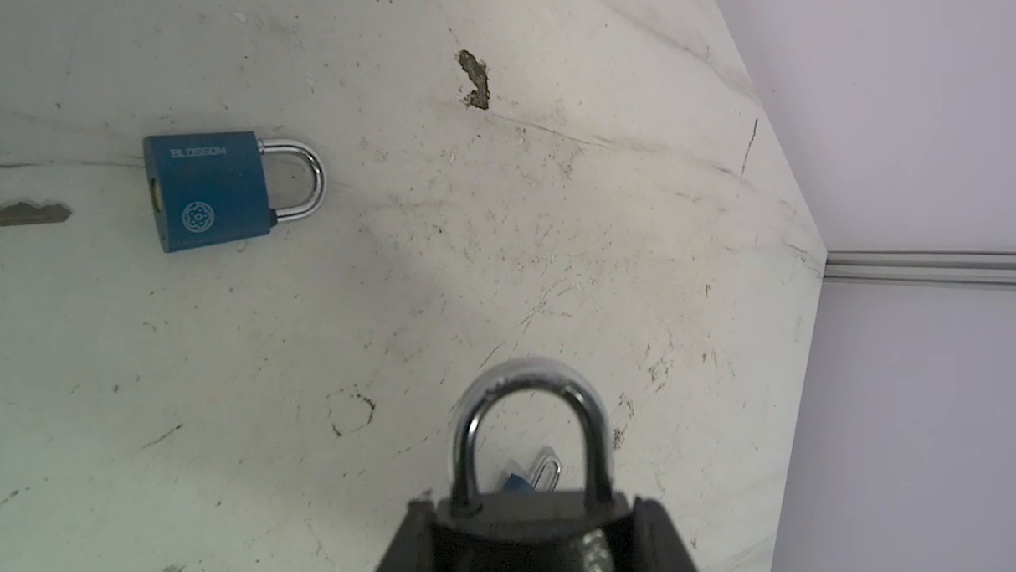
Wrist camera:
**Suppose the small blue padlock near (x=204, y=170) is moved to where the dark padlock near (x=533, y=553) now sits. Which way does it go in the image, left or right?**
right

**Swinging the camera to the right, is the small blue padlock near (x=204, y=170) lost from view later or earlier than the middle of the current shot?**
earlier

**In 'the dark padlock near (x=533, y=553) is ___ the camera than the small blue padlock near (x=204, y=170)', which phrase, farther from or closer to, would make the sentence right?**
closer to

